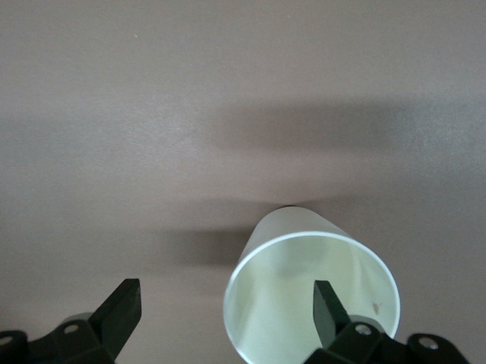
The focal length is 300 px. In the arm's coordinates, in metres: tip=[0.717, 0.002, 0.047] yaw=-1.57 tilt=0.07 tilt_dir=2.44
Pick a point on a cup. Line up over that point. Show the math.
Cup: at (294, 249)
Spot straight below the gripper: (234, 260)
Gap right in the image ≈ 0.043 m
Gap up in the image ≈ 0.010 m
Image right, in the arm's axes = (cos(yaw), sin(yaw)) = (cos(-1.57), sin(-1.57)) = (0.001, -1.000)
Image up, in the arm's axes = (-sin(yaw), cos(yaw)) = (1.000, 0.001)
Move = gap right * image right + gap up * image up = 0.043 * (0.001, -1.000) + 0.010 * (1.000, 0.001) = (0.010, -0.043) m
Target = tip + move = (0.717, 0.002) + (0.010, -0.043) = (0.727, -0.041) m
Length of the move = sqrt(0.010^2 + (-0.043)^2) = 0.044 m
Lined up before the move (within 0.02 m)? 0.044 >= 0.02, so no
